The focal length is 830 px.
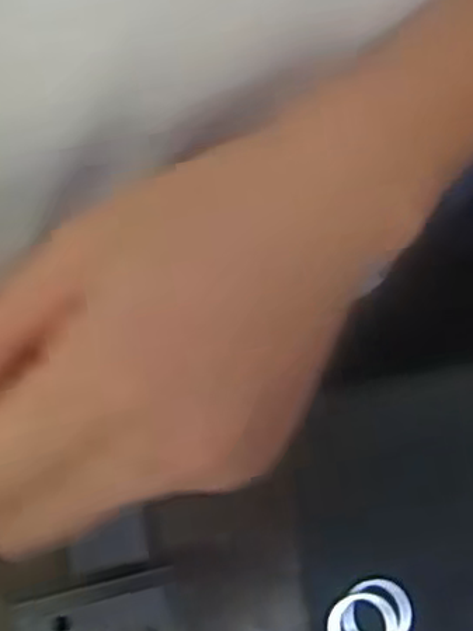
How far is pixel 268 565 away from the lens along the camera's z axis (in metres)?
0.30

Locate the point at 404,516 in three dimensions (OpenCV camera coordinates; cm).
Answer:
(6.6, 7.7, 33.1)

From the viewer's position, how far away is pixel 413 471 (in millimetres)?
336

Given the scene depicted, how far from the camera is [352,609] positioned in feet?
1.05

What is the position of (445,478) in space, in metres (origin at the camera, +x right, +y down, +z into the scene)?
(0.084, 0.064, 0.335)

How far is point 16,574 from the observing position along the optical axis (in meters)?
0.30

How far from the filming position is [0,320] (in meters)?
0.23

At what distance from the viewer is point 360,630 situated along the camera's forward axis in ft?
1.05

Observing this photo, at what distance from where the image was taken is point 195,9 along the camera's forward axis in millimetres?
245

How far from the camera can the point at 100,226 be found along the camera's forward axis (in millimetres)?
228

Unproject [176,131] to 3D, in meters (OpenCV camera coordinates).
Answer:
(-0.021, -0.064, 0.284)

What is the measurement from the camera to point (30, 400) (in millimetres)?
211

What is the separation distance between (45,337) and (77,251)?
0.98 inches
